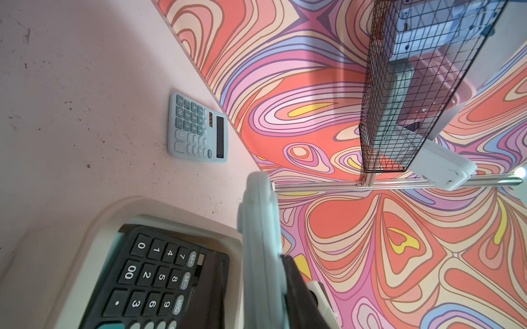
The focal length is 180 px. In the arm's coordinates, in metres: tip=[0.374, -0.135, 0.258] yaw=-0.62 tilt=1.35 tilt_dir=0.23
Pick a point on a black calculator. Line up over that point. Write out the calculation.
Black calculator: pixel (149, 281)
Spot straight below the gripper: (14, 253)
Error right in the picture: about 0.057 m
Error up in the picture: about -0.025 m
Picture right, in the arm's axes = (cos(yaw), sin(yaw)) = (cos(-0.62), sin(-0.62)) = (0.814, -0.581)
Picture up, in the arm's axes = (-sin(yaw), cos(yaw)) = (0.581, 0.814)
Move = error right * picture right + error up * picture up = 0.057 * (0.814, -0.581) + (-0.025) * (0.581, 0.814) = (0.032, -0.053) m
Goal = tip + move = (0.374, -0.135) + (0.032, -0.053) = (0.406, -0.188) m
Distance to move = sqrt(0.032^2 + (-0.053)^2) = 0.062 m
Lined up to begin with (within 0.02 m)? 0.062 >= 0.02, so no
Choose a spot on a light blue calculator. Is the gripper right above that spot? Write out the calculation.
Light blue calculator: pixel (198, 137)
Spot straight below the gripper: (14, 253)
Error right in the picture: about 0.188 m
Error up in the picture: about 0.197 m
Picture right, in the arm's axes = (cos(yaw), sin(yaw)) = (cos(-0.62), sin(-0.62)) = (0.814, -0.581)
Picture up, in the arm's axes = (-sin(yaw), cos(yaw)) = (0.581, 0.814)
Move = error right * picture right + error up * picture up = 0.188 * (0.814, -0.581) + 0.197 * (0.581, 0.814) = (0.267, 0.051) m
Goal = tip + move = (0.374, -0.135) + (0.267, 0.051) = (0.641, -0.084) m
Distance to move = sqrt(0.267^2 + 0.051^2) = 0.272 m
Lined up (within 0.02 m)? 0.272 >= 0.02, so no
